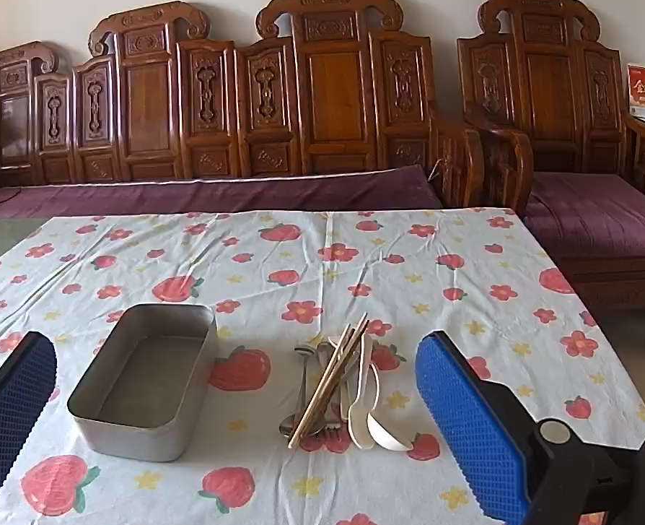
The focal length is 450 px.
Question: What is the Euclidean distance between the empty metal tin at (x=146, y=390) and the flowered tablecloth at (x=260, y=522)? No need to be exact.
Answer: Approximately 0.22 metres.

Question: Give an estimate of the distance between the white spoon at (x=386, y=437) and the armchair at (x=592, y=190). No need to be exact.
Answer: Approximately 1.21 metres.

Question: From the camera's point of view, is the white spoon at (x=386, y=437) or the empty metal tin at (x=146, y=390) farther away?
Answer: The empty metal tin.

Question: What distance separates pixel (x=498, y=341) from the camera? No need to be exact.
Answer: Approximately 0.54 metres.

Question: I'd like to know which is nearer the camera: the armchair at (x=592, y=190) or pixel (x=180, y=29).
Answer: The armchair at (x=592, y=190).

